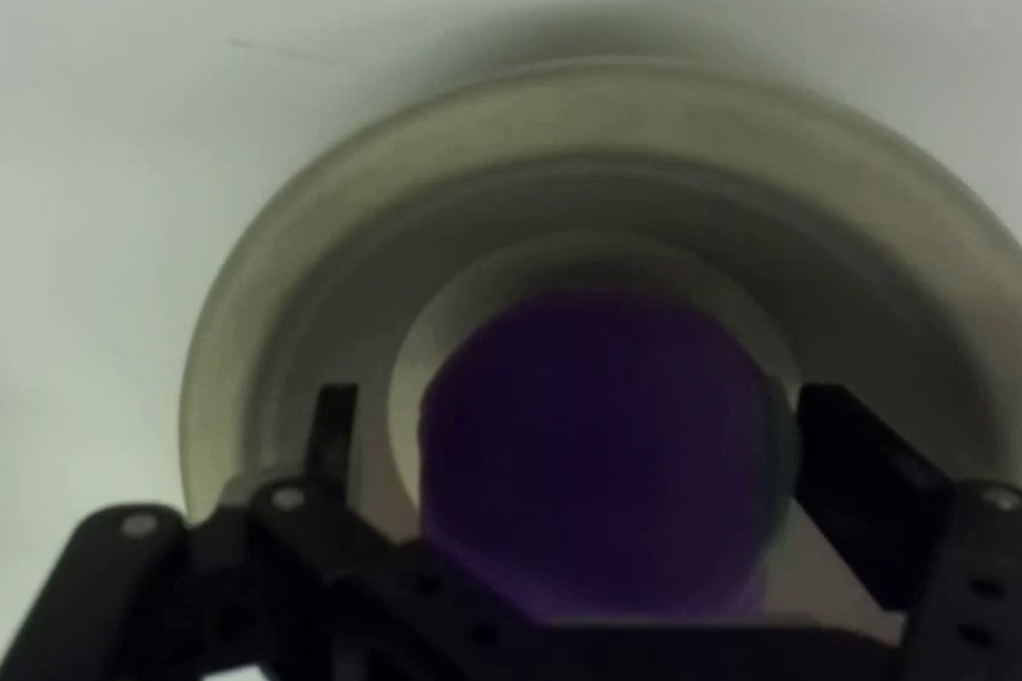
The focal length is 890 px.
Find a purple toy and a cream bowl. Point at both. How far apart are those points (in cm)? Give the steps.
Purple toy: pixel (602, 453), depth ≈ 14.7 cm
Cream bowl: pixel (638, 110), depth ≈ 14.2 cm
Offset across the image ≈ 5.6 cm
Depth offset = 14.7 − 14.2 = 0.5 cm
Total distance = √(offset across the image² + depth offset²) = √(5.6² + 0.5²) = 5.6 cm
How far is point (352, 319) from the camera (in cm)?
17.9
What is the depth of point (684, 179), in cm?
15.1
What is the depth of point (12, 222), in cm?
20.8
